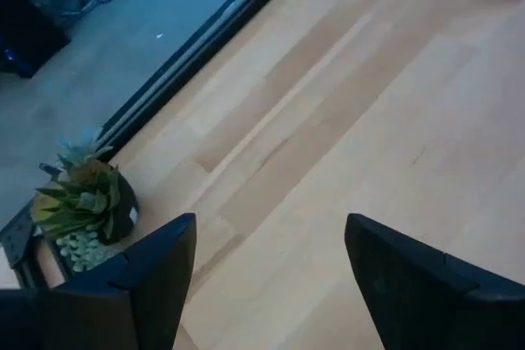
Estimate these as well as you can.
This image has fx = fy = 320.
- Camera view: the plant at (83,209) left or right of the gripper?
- I'd say left.
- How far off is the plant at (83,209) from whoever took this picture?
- 309 millimeters from the camera.
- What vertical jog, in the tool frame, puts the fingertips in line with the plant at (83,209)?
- Move 79 millimeters down.
